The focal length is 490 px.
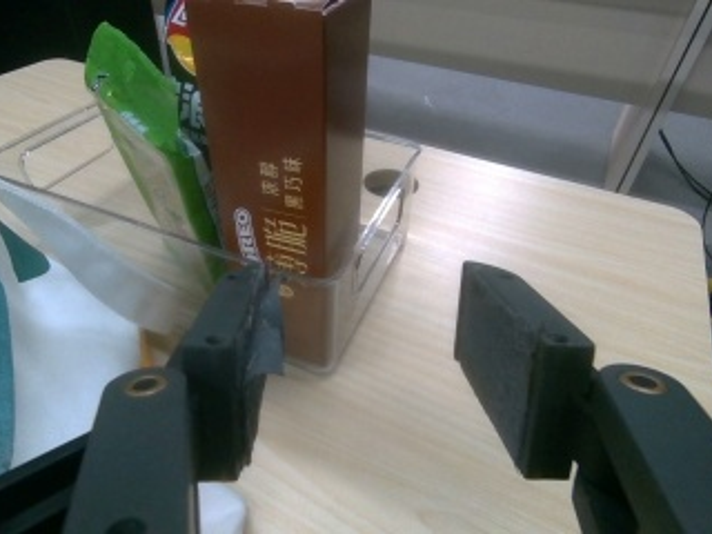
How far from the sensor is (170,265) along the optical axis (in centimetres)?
27.0

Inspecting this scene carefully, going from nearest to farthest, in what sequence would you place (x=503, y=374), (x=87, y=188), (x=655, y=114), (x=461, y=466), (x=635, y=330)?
(x=503, y=374) → (x=461, y=466) → (x=635, y=330) → (x=87, y=188) → (x=655, y=114)

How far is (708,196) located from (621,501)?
1.943 meters

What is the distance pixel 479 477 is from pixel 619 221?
274 millimetres

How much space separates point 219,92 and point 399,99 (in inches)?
81.81

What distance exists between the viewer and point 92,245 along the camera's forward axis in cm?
18.6

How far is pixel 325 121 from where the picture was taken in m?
0.180

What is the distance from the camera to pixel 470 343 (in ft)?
0.321

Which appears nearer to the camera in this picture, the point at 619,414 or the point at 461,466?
the point at 619,414

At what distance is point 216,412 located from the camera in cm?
7.0

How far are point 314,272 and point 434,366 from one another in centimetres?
11.0

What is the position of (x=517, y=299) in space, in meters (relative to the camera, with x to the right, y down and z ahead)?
(0.028, 0.006, 0.086)

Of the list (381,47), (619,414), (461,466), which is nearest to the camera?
(619,414)

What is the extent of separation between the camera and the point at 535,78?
1.456 meters

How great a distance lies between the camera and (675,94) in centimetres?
132.9

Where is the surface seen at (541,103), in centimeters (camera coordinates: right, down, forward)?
(80.3, -71.1, 215.7)

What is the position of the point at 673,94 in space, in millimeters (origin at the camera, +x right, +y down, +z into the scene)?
(835, -456, 1331)

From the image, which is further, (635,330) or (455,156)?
(455,156)

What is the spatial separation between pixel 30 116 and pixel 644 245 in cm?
62.0

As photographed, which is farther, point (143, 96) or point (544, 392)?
point (143, 96)

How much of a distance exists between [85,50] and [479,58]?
1.189 meters

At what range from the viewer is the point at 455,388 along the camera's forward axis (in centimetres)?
28.4

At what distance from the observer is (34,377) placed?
19.2 cm
